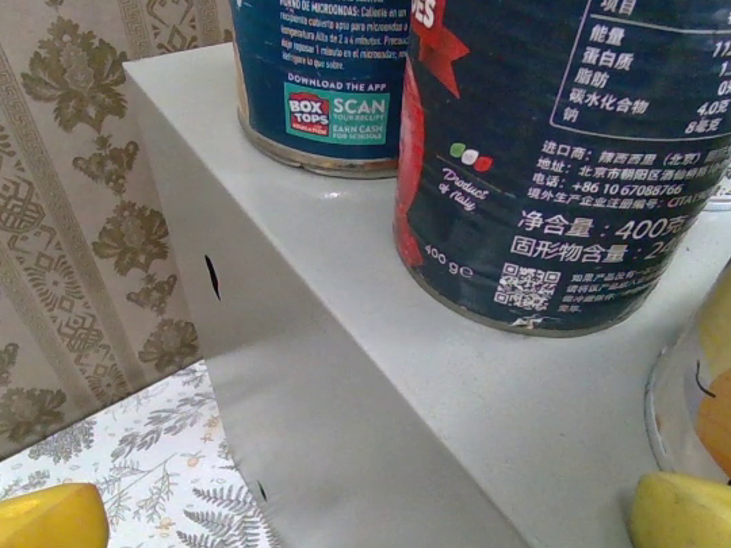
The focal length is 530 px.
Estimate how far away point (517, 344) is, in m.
0.124
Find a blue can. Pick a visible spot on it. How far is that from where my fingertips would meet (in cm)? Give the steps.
Where the fingertips would meet: at (368, 504), depth ≈ 9.4 cm
Blue can: at (577, 118), depth ≈ 8.8 cm
Forward = object depth - fingertip depth = 8.8 - 9.4 = -0.6 cm
Right of the fingertips ≈ 3.5 cm
Down from the fingertips ≈ -6.7 cm
Total distance = sqrt(forward^2 + right^2 + down^2) = sqrt((-0.6)^2 + 3.5^2 + (-6.7)^2) = 7.6 cm
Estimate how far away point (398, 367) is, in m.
0.119
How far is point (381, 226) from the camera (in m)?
0.152
